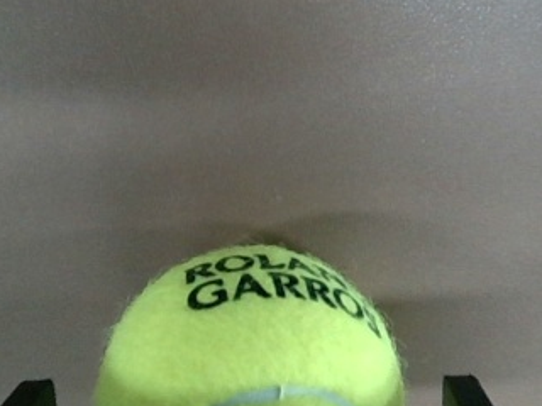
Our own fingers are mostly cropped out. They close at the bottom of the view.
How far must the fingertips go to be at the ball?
44 millimetres

